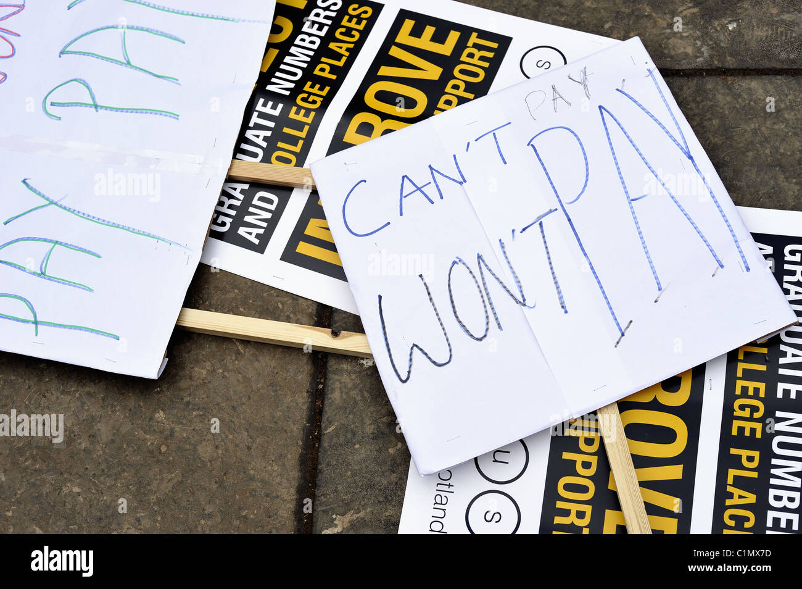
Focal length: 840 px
Prompt: the flat wooden batten at [273, 331] broader than 0.046 m
Write 1 for yes and 0 for no.
Response: 0

Prompt: Work out how far the flat wooden batten at [273, 331] is from the camera's viewpoint.
Response: 1.3 m, roughly.

